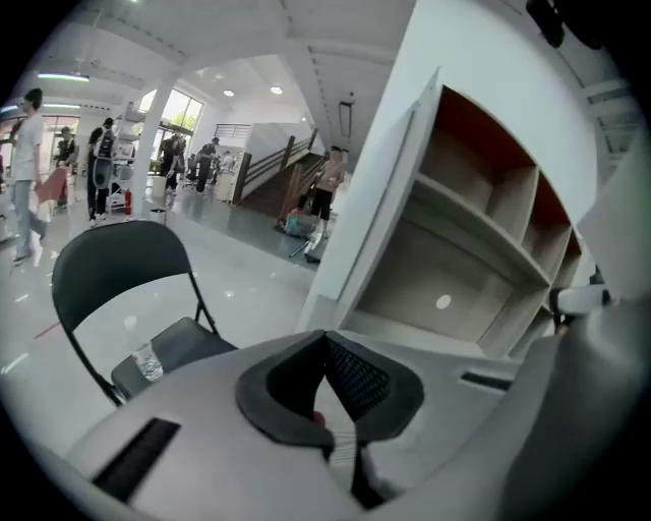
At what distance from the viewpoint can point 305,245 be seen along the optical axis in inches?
89.99

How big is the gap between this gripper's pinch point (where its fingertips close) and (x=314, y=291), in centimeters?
33.2

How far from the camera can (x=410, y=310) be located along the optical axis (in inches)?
16.50

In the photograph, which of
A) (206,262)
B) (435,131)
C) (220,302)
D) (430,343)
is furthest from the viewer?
(206,262)

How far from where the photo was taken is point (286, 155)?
4.114 meters

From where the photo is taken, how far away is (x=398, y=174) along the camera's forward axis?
0.272 m

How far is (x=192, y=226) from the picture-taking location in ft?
5.860

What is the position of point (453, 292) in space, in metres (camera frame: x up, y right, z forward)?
(-0.106, 0.395, 0.384)

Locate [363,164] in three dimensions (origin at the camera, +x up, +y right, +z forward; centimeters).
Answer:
(22.1, 9.2, 32.2)

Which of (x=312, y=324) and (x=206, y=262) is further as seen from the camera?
(x=206, y=262)

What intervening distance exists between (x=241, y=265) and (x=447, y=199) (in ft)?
6.468

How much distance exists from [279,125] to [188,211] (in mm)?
3476

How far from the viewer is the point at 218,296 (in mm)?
1216

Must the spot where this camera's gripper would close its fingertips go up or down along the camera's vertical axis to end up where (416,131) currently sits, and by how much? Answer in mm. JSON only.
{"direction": "up", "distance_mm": 298}

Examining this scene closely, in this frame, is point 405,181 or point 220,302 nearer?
point 405,181

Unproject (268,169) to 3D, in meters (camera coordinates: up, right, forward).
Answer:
(2.591, -1.643, 3.963)

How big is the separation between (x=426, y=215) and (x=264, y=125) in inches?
186.04

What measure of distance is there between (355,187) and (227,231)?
2.109 metres

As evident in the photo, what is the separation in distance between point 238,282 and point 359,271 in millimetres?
1527

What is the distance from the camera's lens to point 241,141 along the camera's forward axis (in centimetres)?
297.1

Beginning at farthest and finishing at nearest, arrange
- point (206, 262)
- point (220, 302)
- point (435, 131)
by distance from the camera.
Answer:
point (206, 262) > point (220, 302) > point (435, 131)

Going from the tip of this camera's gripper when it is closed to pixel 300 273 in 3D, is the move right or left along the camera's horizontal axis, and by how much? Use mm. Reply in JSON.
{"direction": "left", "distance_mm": 267}

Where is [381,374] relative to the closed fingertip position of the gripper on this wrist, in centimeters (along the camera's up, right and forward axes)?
(0.5, 1.6, -5.8)

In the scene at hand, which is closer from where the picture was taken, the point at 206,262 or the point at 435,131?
the point at 435,131

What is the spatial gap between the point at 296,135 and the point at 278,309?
16.991ft

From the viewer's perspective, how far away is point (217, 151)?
119.28 inches

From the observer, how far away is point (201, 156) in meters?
2.869
